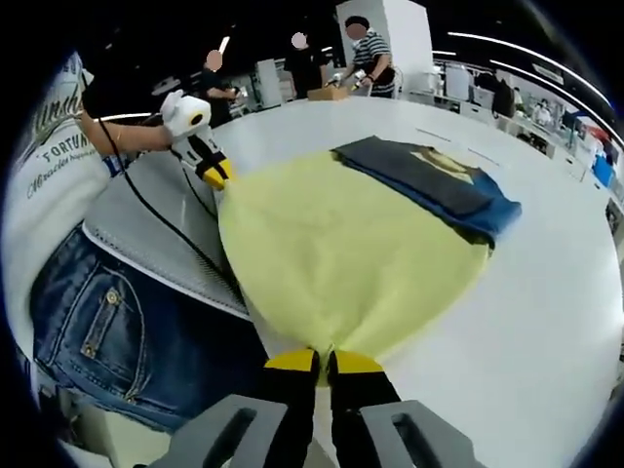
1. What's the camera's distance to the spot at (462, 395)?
9.6 centimeters
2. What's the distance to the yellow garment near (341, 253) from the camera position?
19.3 centimeters
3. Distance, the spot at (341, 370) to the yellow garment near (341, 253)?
12.2 centimeters
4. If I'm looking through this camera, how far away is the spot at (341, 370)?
8.3 centimeters
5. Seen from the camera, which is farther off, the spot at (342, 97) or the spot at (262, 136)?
the spot at (342, 97)
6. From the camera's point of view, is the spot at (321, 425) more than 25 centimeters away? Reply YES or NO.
NO
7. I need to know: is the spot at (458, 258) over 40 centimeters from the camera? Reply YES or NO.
NO
